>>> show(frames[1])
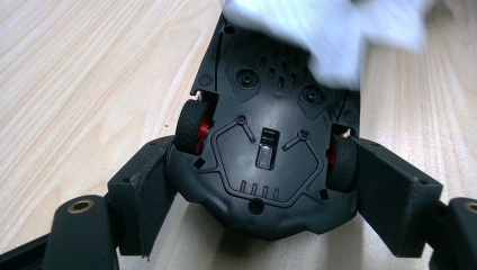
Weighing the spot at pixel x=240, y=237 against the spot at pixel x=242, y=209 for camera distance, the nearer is the spot at pixel x=242, y=209.
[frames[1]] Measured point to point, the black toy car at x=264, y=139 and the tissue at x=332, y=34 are 4.7 centimetres apart.
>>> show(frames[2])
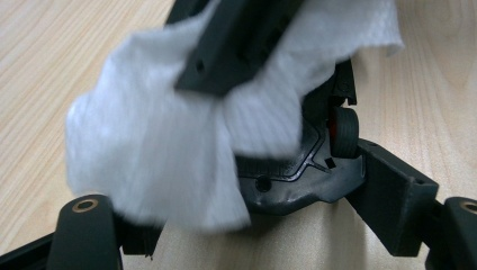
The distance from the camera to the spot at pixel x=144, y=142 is 5.9 centimetres.
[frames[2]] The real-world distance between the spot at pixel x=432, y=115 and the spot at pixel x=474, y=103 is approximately 2.1 centimetres.
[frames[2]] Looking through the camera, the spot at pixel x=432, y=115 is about 11.7 centimetres away.
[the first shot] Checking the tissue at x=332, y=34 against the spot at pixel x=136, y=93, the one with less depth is the tissue at x=332, y=34.
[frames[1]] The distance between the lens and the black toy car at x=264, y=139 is 8.0 centimetres.
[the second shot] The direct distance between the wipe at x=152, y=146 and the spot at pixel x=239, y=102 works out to 2.6 centimetres.
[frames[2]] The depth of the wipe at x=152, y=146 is 5.9 centimetres.
